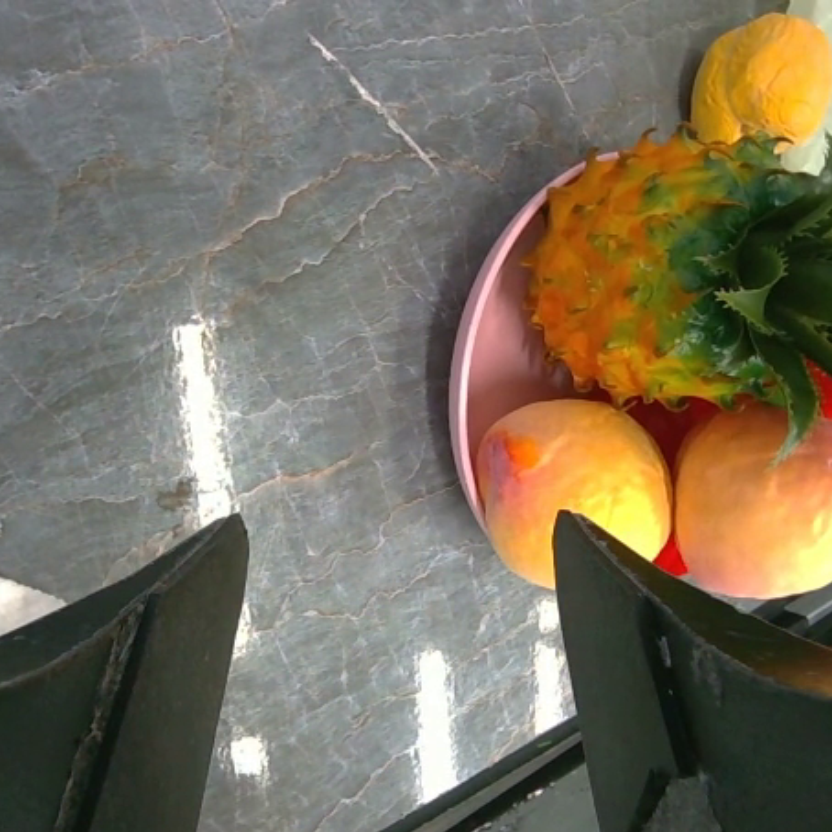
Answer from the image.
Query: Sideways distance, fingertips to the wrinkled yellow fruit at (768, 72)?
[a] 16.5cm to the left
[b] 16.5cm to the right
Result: b
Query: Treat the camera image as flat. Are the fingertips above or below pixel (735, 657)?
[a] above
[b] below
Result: a
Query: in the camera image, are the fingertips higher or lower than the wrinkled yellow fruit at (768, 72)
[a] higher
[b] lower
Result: b
